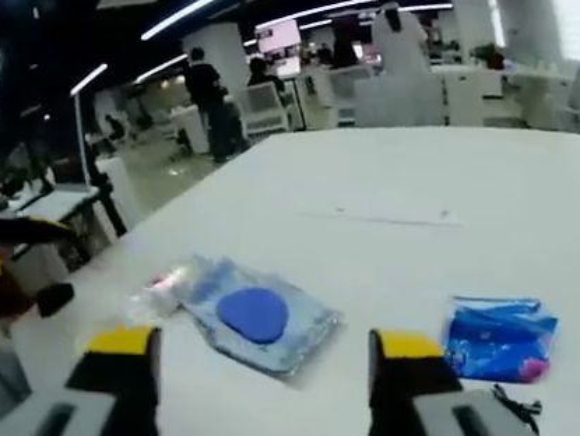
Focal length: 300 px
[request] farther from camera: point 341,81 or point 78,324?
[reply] point 341,81
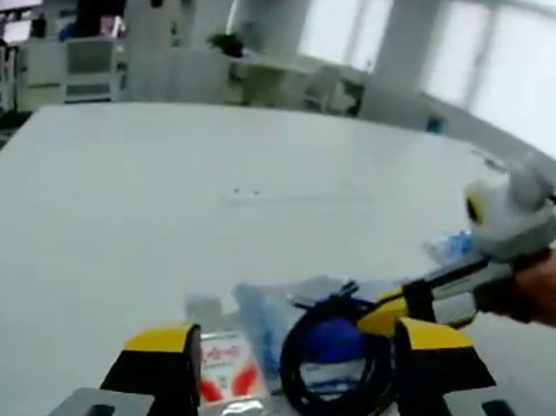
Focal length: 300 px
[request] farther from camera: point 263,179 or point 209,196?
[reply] point 263,179
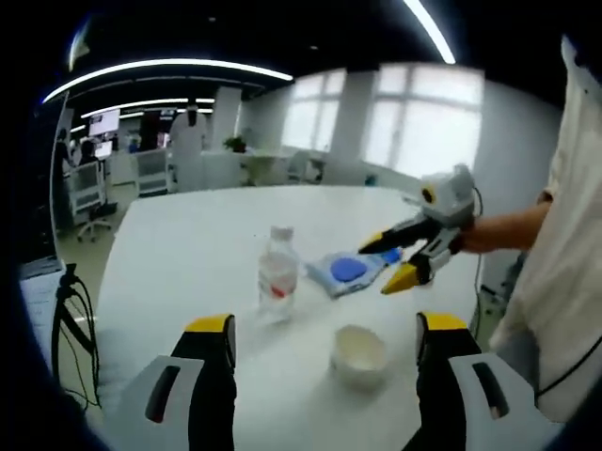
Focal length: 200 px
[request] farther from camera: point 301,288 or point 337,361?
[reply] point 301,288
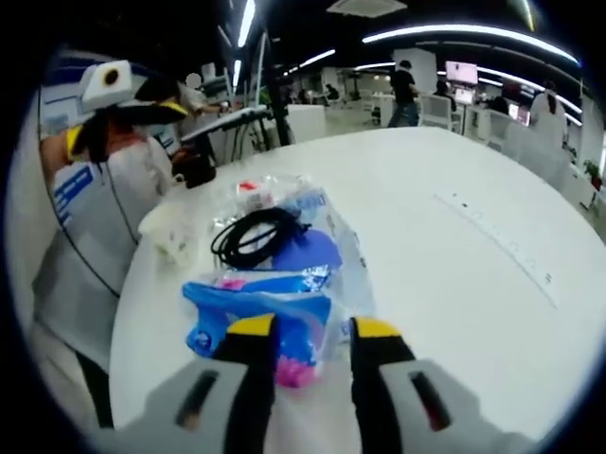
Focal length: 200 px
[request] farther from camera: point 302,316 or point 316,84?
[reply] point 316,84
